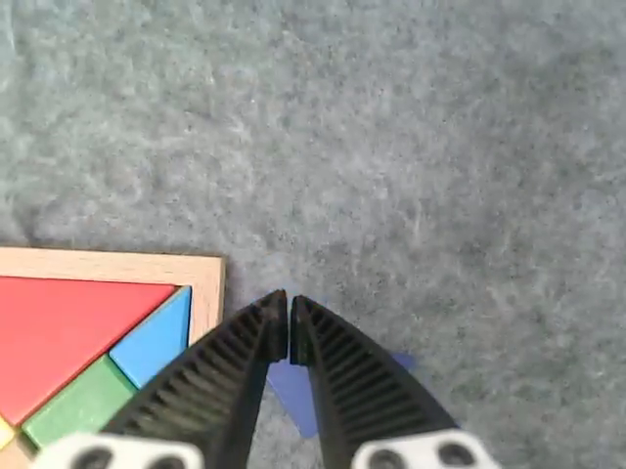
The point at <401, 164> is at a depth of 16.4 cm.
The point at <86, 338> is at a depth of 15.1 cm.
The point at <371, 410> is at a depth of 8.6 cm.
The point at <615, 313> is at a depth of 16.3 cm.
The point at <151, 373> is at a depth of 15.2 cm.
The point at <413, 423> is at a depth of 8.2 cm.
